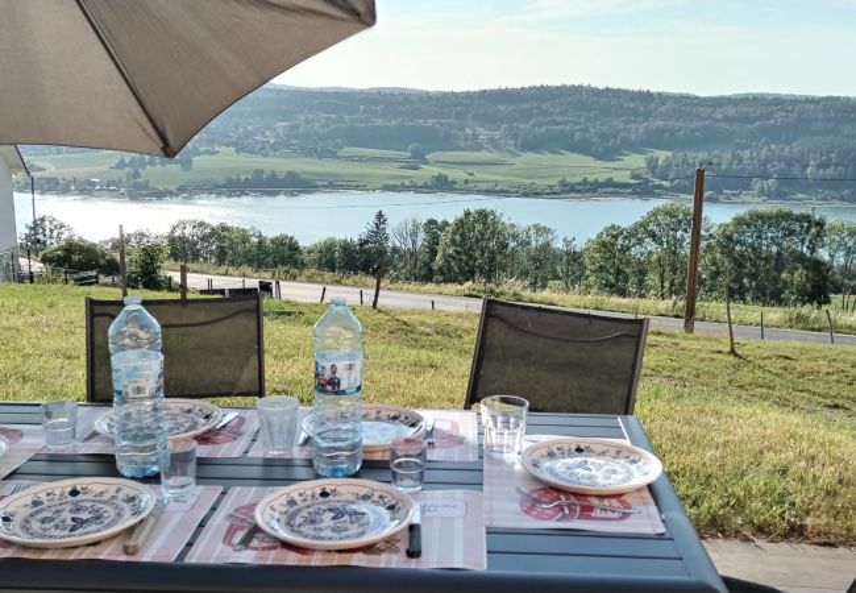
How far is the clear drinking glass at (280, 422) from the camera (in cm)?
160.1
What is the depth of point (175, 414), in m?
1.777
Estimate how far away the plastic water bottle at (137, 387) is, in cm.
150.2
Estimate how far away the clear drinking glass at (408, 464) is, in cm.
139.6
